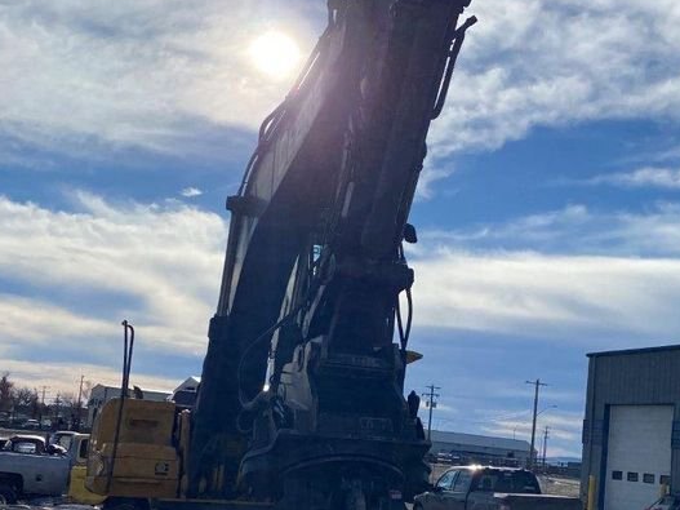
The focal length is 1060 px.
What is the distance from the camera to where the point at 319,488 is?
7.45 meters

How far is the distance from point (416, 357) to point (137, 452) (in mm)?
4388

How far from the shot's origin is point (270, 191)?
10405 mm

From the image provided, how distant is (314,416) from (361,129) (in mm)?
2138

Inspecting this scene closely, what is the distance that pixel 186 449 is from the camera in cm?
1163

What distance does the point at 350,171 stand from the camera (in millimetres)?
8008

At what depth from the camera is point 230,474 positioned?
1156 cm

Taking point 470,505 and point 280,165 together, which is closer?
point 280,165

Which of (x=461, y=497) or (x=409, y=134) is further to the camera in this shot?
(x=461, y=497)

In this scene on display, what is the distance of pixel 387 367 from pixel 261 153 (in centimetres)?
381

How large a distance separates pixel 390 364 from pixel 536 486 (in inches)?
516

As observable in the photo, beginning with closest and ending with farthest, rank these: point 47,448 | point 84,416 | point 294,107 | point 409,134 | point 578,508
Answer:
1. point 409,134
2. point 294,107
3. point 578,508
4. point 47,448
5. point 84,416

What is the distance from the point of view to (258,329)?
11.0 metres

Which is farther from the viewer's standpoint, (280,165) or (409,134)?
(280,165)

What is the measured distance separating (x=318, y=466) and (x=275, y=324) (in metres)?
2.99

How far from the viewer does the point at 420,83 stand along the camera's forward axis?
24.7 ft

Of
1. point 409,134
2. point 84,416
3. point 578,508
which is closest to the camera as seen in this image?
point 409,134

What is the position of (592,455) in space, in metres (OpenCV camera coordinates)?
(9.90, 7.82, 40.45)

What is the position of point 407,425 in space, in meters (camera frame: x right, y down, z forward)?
(0.50, 1.26, 7.76)

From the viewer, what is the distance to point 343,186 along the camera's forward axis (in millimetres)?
8121

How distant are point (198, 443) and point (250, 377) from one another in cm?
131

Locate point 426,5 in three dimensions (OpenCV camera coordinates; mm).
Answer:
(597, -1700, 7336)

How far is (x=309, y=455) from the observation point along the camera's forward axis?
7.42 metres
